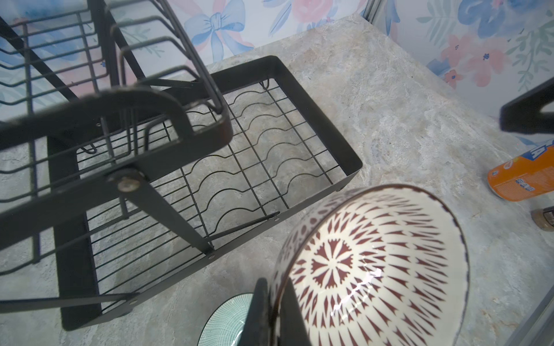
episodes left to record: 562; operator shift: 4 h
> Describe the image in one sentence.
A patterned bowl is held close to the camera above a countertop with a black wire dish rack on it.
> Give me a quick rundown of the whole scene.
A white bowl with dark speckled lines is in front of the camera, with a pale green round dish partly visible beside it. Behind them a black two-level wire dish rack sits on a light stone-look counter against a floral wall covering. An orange object is at the right edge, near a dark out-of-focus piece.
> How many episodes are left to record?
562 episodes
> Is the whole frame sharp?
No, some close-up parts are blurry.
> Camera-to-white-black patterned bowl located at column 374, row 270 range (centimetres)? No need to be exact. Format: JSON
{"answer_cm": 14}
